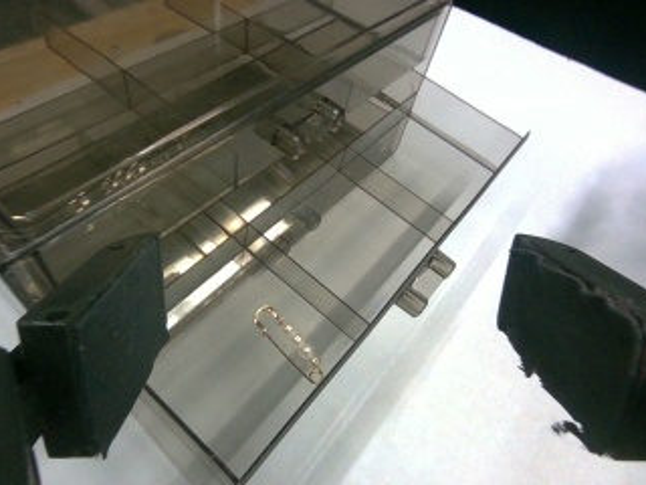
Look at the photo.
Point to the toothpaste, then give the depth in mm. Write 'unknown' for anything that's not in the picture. unknown
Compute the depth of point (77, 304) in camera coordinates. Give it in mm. 66
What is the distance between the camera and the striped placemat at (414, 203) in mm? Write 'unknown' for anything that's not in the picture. unknown
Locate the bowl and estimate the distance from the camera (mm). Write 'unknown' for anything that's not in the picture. unknown
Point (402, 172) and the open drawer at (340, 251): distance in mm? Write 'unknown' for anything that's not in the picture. 81
